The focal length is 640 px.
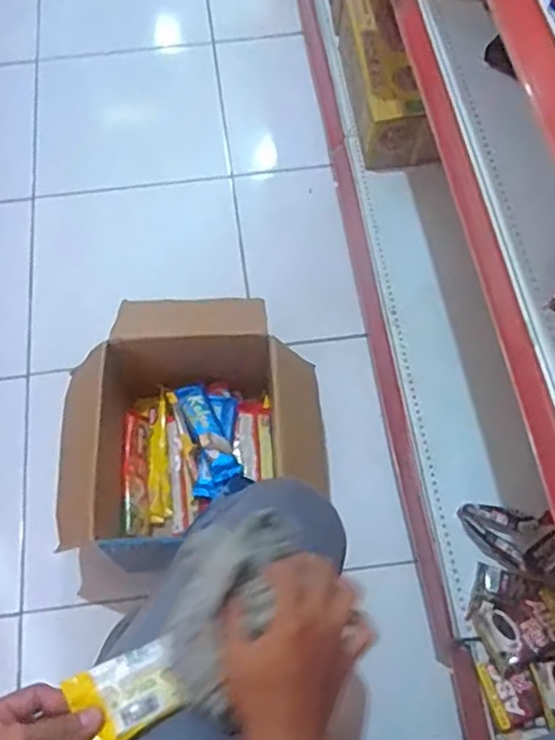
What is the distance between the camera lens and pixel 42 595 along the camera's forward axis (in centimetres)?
95.9

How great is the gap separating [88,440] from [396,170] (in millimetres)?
731

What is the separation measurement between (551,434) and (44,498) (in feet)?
2.538

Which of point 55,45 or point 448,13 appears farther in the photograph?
point 55,45

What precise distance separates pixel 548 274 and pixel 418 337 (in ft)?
1.073

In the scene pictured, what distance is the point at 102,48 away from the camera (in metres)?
1.523

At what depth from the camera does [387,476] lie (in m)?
1.062

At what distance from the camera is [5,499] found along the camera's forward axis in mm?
1029

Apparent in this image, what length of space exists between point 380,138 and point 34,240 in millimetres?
684

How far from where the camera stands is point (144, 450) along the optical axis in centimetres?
101.4

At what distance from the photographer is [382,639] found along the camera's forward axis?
39.36 inches

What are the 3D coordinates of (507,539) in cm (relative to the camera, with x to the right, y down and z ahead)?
(31.3, 23.2, 87.7)

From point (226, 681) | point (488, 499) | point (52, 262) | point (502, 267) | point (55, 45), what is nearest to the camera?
point (226, 681)

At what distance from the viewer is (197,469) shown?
0.954 m

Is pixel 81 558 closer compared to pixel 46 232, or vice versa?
pixel 81 558

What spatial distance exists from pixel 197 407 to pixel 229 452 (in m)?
0.088

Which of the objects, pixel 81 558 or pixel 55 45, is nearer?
pixel 81 558

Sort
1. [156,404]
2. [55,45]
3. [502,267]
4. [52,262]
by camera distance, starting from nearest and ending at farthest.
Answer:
1. [502,267]
2. [156,404]
3. [52,262]
4. [55,45]

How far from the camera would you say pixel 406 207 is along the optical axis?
114.3cm

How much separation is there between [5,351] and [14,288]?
0.442ft

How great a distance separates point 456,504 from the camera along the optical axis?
35.44 inches

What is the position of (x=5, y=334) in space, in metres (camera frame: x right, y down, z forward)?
(-0.497, -0.063, 1.168)

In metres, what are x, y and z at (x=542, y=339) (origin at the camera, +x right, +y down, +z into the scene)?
(0.282, -0.031, 0.694)
